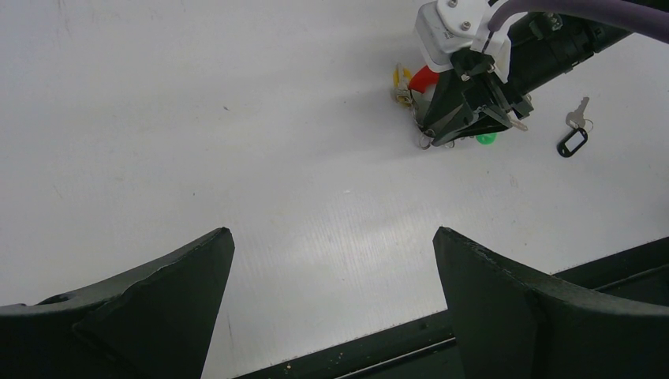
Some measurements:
* **lateral move to align with the small key @ (574, 120):** Right 31 cm.
* **the small key @ (574, 120) distance along gripper axis:** 27 cm.
